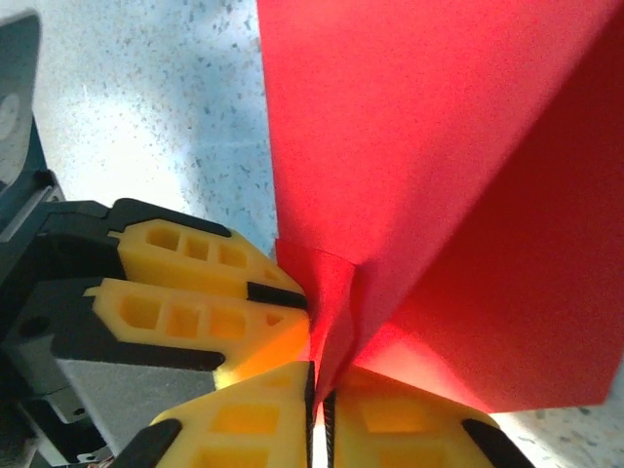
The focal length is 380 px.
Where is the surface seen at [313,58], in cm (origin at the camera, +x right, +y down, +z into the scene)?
(0.0, -5.0, 10.5)

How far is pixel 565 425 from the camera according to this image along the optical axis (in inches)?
3.01

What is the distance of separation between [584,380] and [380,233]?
5.3 centimetres

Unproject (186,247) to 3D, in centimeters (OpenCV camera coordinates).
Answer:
(-4.1, 0.3, 12.4)

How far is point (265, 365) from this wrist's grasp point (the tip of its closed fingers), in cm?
2.0

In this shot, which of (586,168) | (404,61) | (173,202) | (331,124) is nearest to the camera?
(586,168)

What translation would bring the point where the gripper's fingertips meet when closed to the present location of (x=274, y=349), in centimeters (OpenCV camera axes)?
(-1.3, -0.3, 1.6)

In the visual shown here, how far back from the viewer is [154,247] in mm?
117

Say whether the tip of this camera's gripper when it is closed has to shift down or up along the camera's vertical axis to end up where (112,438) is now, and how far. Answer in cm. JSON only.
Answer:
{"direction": "down", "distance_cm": 1.9}

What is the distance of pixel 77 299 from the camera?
94 mm

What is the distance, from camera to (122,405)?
0.093m

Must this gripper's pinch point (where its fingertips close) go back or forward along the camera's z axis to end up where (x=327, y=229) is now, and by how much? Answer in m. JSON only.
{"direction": "forward", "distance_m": 0.023}

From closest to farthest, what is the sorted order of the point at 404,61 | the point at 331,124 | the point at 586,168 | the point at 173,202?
the point at 586,168, the point at 404,61, the point at 331,124, the point at 173,202

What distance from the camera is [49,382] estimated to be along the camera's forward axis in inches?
3.64

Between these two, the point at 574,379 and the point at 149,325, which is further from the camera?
the point at 149,325

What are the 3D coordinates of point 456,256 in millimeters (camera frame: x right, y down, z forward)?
(32, 4, 84)

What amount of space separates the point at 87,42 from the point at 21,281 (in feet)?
0.766

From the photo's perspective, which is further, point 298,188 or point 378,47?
point 298,188

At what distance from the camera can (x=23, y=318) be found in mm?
88

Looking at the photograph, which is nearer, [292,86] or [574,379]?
[574,379]

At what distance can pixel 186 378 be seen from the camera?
9.2 centimetres

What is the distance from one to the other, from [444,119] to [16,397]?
0.122m

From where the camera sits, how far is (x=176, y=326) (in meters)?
0.101

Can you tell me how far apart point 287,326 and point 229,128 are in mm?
80

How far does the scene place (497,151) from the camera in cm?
7.3

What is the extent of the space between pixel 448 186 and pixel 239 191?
9.2 centimetres

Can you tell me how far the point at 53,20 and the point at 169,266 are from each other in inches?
13.06
